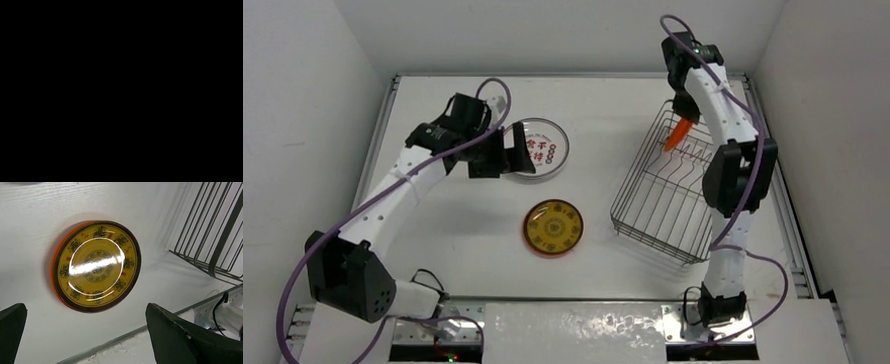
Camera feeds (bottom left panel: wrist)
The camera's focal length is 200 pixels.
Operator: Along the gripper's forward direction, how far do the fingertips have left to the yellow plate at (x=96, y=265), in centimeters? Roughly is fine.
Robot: 15
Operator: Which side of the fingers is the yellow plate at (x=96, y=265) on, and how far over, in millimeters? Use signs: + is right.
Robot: 12
